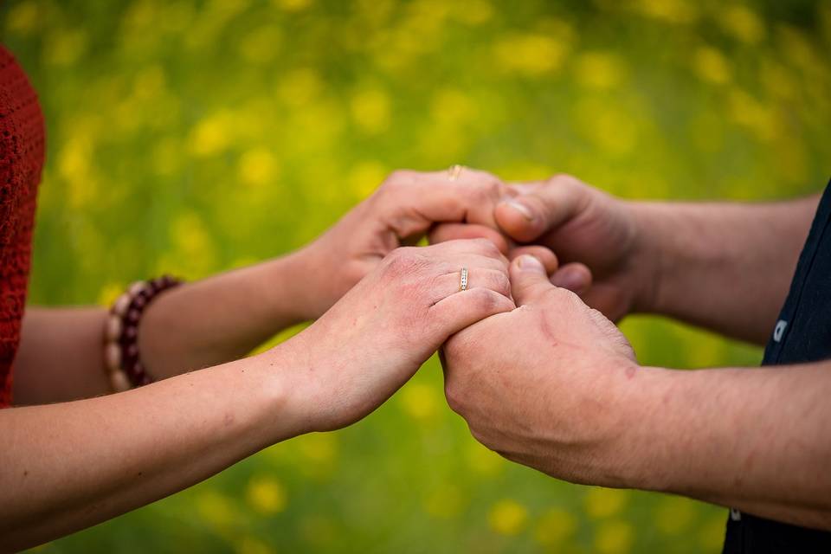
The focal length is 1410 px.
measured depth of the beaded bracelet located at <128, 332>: 73.8 centimetres
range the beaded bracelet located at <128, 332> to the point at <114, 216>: 10.8 centimetres
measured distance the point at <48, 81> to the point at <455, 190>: 28.0 centimetres
